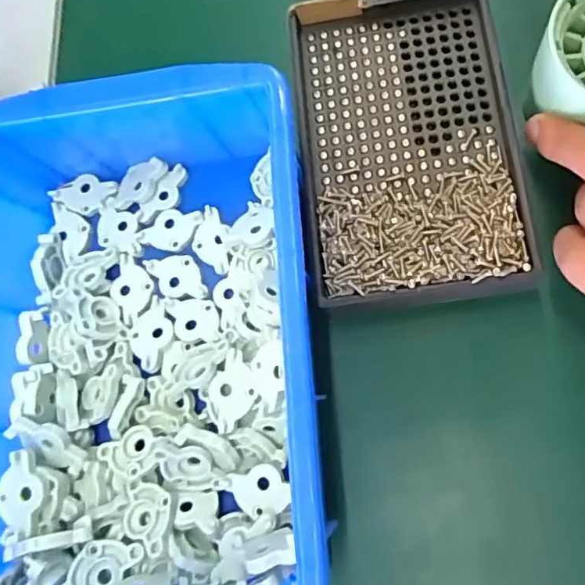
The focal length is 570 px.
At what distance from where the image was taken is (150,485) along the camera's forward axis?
0.233 m

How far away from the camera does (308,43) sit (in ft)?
0.849

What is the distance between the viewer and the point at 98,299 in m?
0.257

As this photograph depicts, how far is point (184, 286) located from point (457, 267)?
117 mm

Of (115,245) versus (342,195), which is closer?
(342,195)

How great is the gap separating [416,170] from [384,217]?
1.05 inches

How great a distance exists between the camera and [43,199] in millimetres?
274

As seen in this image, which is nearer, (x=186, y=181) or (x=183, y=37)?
(x=186, y=181)

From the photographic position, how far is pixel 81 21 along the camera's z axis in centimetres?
49.9

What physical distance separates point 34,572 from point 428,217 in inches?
7.40

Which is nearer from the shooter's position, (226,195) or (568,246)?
(568,246)

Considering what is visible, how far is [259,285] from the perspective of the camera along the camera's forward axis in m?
0.234

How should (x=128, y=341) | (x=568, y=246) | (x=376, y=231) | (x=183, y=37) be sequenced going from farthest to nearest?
1. (x=183, y=37)
2. (x=128, y=341)
3. (x=376, y=231)
4. (x=568, y=246)

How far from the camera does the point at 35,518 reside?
0.230 meters

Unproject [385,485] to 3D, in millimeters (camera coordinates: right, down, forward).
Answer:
(38, 75, 232)

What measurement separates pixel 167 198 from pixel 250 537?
0.478 feet

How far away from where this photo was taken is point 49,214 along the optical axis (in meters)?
0.275

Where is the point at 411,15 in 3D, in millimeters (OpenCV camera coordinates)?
(55, -130, 249)

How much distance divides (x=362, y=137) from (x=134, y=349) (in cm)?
13.2

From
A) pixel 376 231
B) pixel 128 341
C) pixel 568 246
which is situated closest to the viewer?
pixel 568 246

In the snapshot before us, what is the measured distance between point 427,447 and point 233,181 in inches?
5.69

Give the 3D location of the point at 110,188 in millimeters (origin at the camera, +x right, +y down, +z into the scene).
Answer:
(-84, -50, 274)

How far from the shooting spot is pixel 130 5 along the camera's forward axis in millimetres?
503
